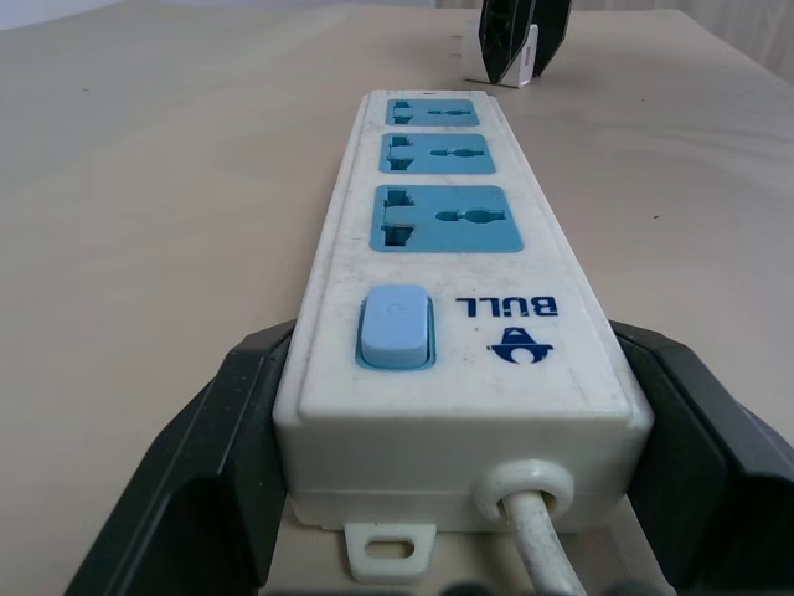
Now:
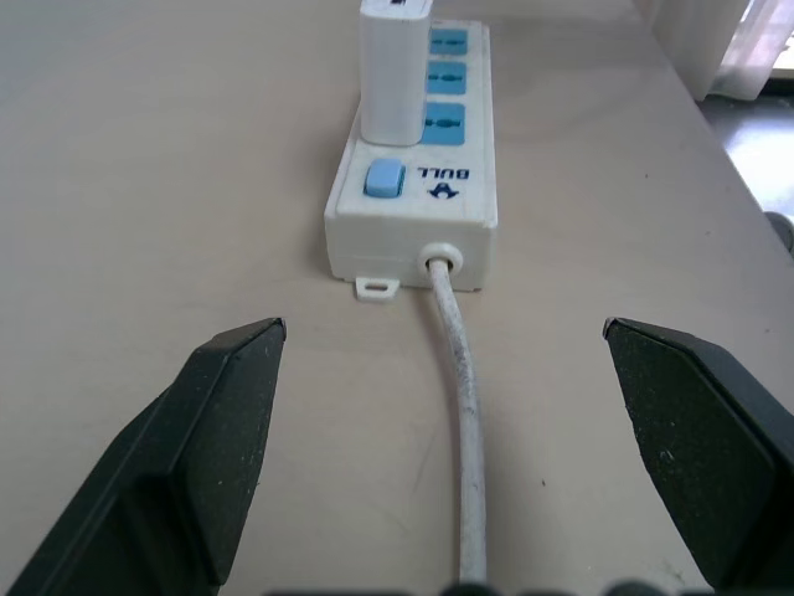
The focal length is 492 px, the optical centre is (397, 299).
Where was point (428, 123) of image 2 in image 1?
moved
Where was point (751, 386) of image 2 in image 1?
on the gripper
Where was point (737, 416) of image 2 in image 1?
on the gripper
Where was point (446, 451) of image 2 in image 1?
out of view
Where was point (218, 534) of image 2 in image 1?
on the gripper
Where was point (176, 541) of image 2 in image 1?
on the gripper
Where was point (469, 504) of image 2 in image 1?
out of view
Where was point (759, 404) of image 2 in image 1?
on the gripper
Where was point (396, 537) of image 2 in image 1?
out of view
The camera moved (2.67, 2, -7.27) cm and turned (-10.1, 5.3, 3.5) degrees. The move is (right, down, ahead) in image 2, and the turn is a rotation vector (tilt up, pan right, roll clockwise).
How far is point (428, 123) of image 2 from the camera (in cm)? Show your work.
Match in image 1: it moved, so can't triangulate
Depth by eye ≈ 19.1 cm
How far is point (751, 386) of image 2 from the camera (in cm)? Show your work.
Match in image 1: it moves with the camera, so can't triangulate
Depth by eye ≈ 6.7 cm
